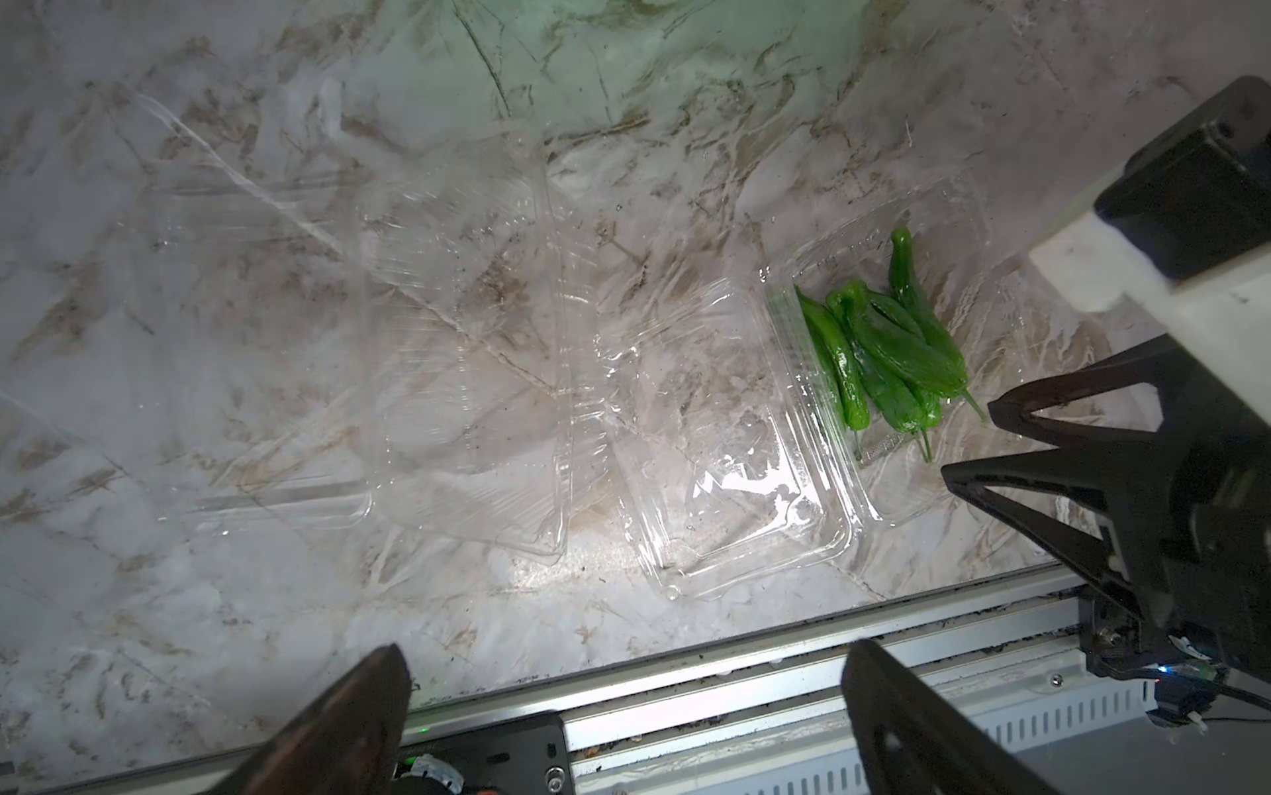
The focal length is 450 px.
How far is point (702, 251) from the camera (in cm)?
29.5
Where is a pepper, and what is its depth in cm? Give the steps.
Pixel: (823, 326)
Opposite edges: (815, 301), (863, 428)
Apparent span = √((863 - 815)² + (428 - 301)²) = 136 px
Physical span ≈ 8.6 cm
Distance = focal length × physical span / apparent span = 450 × 8.6 / 136 = 28.5 cm
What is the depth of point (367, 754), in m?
0.081
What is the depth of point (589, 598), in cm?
30.4
